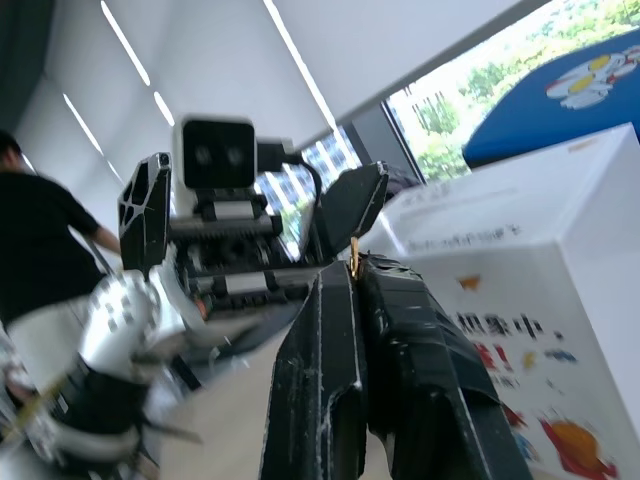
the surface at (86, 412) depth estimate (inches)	9.8
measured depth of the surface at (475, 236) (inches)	7.0
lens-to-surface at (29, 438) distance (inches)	9.9
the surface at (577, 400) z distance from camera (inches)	6.4
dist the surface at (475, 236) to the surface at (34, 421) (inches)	11.4
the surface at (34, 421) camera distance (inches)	9.9
